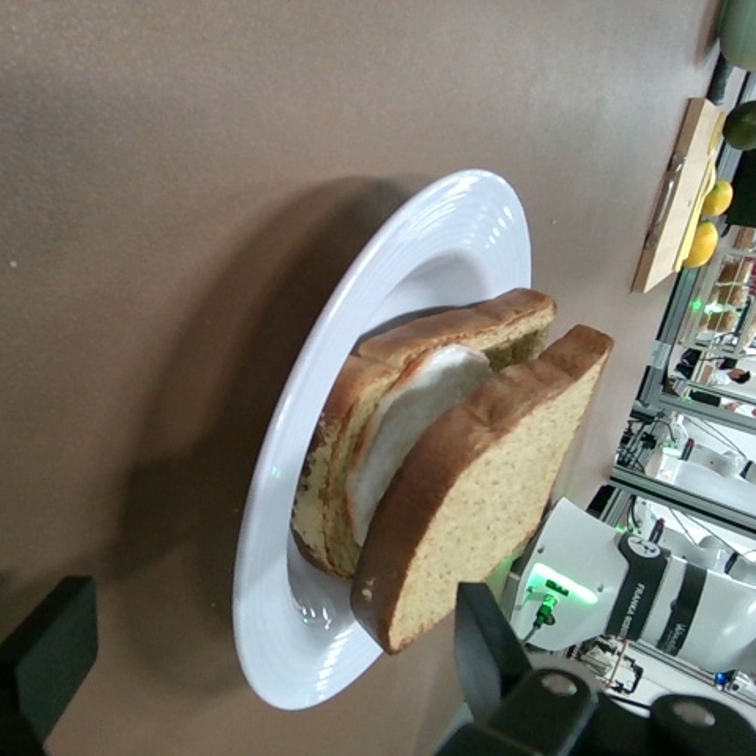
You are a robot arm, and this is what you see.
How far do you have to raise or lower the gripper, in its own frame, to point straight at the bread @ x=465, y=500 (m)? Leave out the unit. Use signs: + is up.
+0.020
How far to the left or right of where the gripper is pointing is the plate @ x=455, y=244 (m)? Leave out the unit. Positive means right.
+0.062
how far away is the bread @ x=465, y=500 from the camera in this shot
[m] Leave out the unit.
0.206
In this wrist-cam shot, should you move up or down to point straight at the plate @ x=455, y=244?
up
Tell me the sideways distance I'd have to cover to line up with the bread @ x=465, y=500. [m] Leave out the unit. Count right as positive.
+0.061
